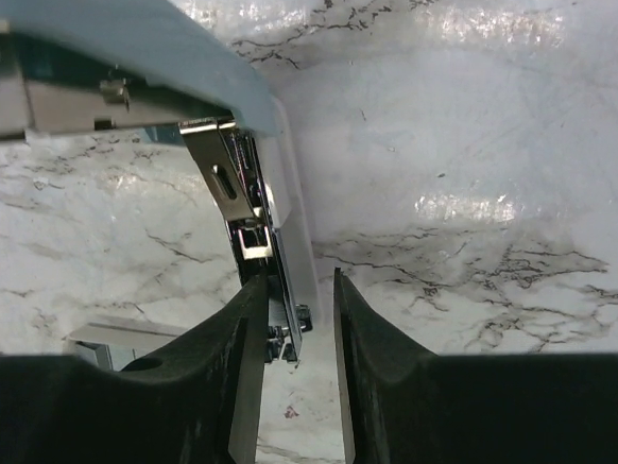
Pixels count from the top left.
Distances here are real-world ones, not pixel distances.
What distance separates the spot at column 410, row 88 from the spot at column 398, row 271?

71 mm

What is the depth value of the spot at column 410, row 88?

143 mm

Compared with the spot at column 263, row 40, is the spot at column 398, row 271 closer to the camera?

no

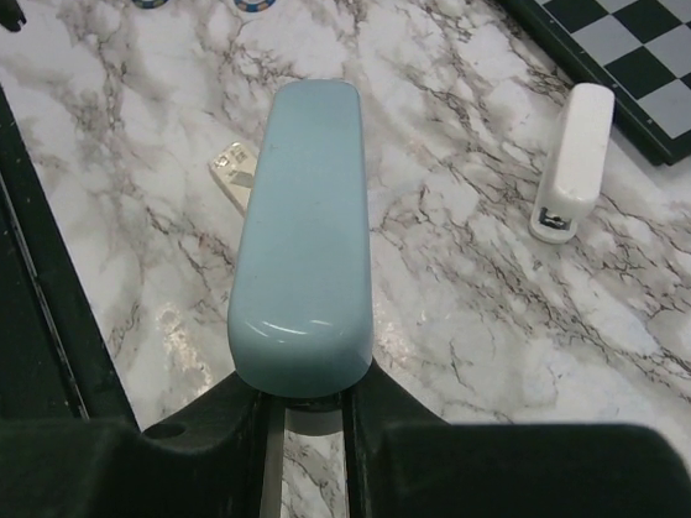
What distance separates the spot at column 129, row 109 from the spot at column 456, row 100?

265 mm

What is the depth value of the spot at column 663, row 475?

33 mm

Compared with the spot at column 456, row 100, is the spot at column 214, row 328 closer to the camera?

yes

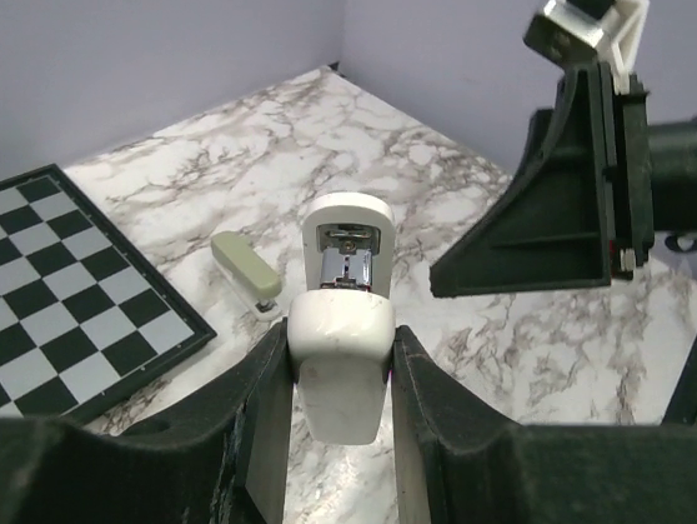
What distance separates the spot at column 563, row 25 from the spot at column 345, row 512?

368 mm

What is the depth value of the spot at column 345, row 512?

385 mm

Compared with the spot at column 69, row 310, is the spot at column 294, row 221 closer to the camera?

no

